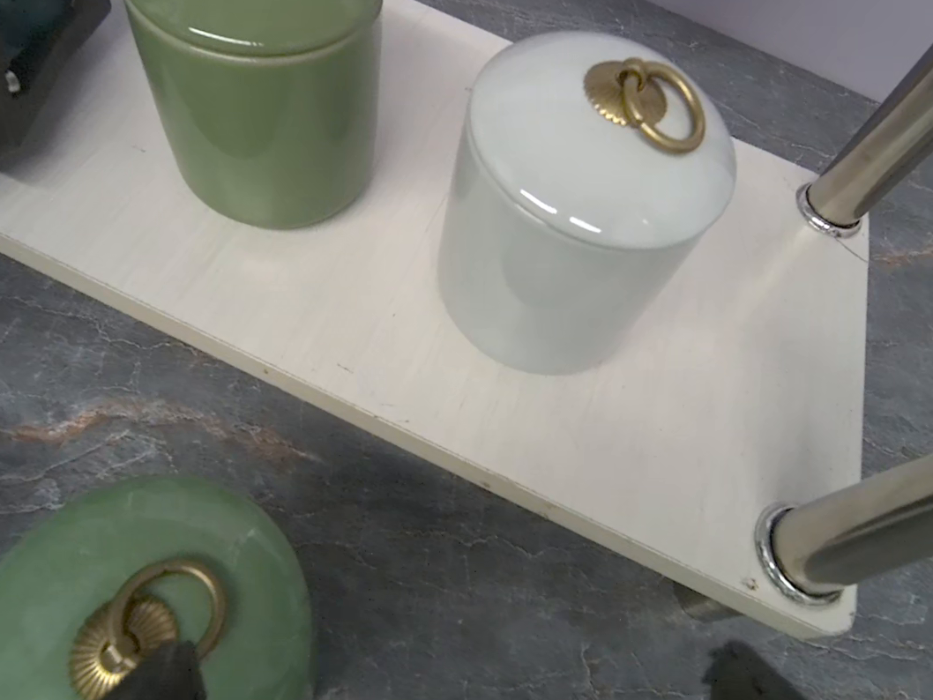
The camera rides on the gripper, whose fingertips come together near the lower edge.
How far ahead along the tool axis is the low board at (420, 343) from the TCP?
Roughly 0.126 m.
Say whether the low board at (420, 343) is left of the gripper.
Yes.
